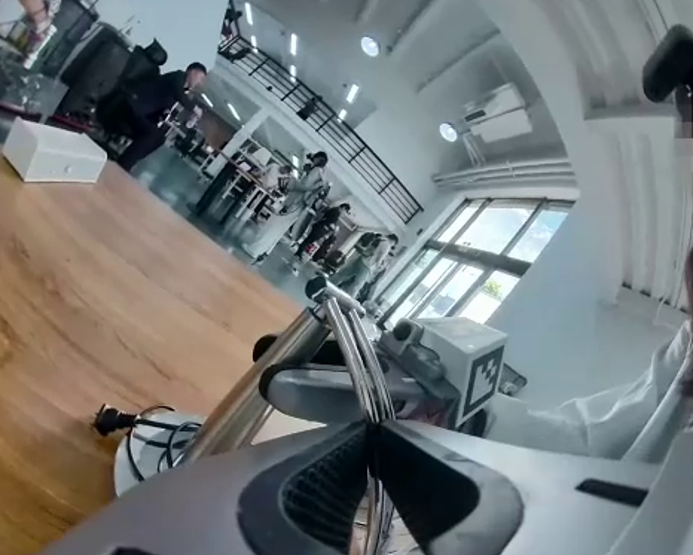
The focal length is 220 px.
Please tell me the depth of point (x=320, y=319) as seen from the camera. 129 millimetres
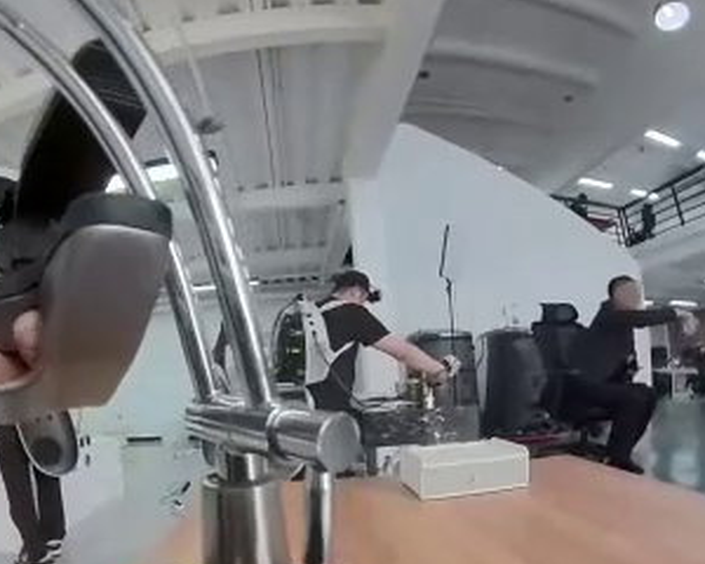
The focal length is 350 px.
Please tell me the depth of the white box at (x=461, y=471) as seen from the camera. 649 millimetres
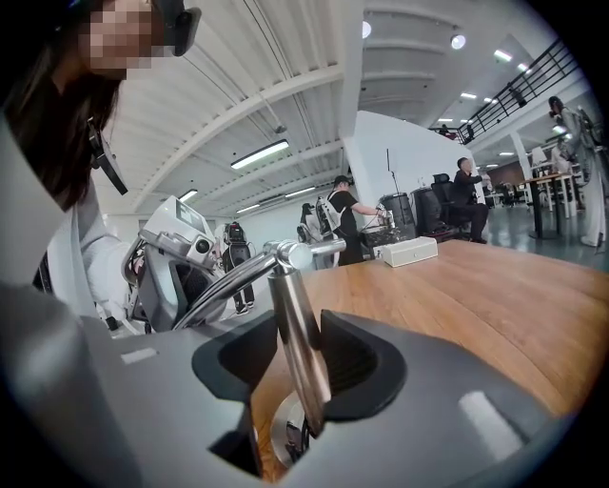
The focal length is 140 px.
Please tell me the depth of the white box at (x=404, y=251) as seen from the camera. 584 millimetres
